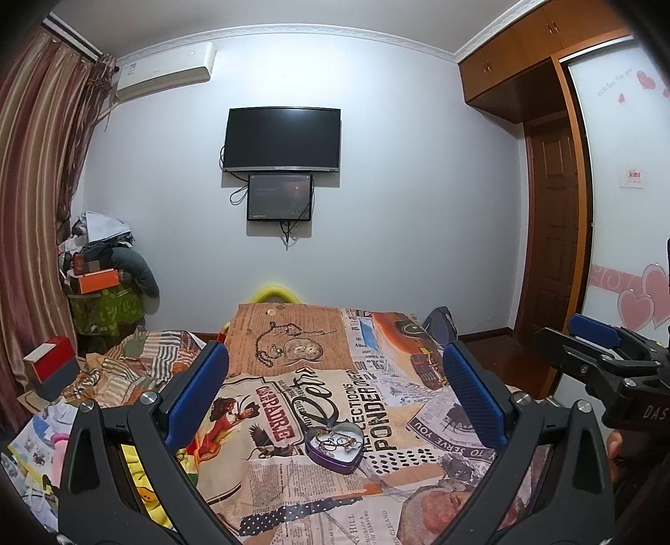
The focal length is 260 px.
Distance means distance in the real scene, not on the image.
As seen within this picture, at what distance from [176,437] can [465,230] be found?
2.067 m

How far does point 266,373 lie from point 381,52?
2.209 metres

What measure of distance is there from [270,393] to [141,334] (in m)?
0.888

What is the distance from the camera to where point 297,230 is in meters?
1.618

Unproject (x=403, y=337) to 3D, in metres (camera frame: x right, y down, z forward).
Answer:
(0.250, 0.251, 0.924)

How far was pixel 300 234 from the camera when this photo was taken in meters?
1.625

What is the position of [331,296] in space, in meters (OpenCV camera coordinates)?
(-0.031, 0.174, 1.731)

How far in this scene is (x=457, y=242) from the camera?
5.941ft

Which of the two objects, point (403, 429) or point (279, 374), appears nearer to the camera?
point (403, 429)

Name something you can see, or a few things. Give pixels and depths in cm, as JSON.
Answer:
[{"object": "newsprint-pattern blanket", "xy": [418, 424], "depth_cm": 43.5}]

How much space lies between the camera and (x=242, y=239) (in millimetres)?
1571

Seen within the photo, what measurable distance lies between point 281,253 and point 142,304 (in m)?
1.123

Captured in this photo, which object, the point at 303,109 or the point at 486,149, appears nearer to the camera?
the point at 303,109

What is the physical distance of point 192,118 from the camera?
1.358 m

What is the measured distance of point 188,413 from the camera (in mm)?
73

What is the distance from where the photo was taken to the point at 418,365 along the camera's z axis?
0.759 metres

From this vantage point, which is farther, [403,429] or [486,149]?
[486,149]

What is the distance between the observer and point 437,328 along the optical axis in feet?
5.585
